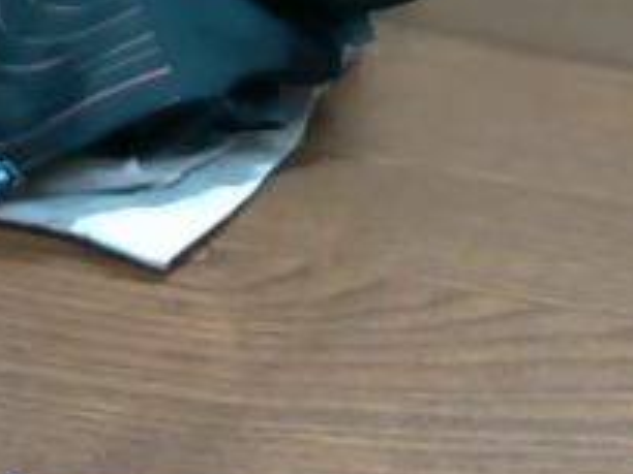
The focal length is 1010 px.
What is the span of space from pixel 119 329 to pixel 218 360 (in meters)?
0.037

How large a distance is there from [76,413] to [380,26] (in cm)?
34.5

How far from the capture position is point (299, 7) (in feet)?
1.337

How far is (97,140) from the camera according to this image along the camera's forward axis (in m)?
0.374

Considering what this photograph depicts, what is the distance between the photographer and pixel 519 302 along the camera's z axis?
1.312 ft

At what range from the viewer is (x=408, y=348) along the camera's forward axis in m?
0.372

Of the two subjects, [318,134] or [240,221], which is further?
[318,134]

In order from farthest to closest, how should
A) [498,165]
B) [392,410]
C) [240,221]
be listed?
[498,165], [240,221], [392,410]

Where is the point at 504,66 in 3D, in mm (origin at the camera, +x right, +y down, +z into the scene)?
(111, -100, 582)

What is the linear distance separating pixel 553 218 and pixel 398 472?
17.4 centimetres

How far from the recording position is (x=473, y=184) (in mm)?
469

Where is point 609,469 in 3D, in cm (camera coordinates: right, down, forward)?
(9.8, 7.8, 32.8)

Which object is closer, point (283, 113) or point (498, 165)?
point (283, 113)

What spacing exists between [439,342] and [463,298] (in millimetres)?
29

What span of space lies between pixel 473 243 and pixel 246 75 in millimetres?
119

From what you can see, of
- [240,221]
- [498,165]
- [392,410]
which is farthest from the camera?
[498,165]

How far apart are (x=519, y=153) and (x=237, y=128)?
154 mm

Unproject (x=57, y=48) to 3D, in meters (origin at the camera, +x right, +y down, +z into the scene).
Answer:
(-0.086, -0.065, 0.367)

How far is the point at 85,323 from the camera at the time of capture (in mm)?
369

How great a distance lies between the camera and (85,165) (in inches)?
15.73

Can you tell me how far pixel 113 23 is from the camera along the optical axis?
0.370 metres

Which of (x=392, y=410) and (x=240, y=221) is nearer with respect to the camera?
(x=392, y=410)

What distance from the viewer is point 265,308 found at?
384mm
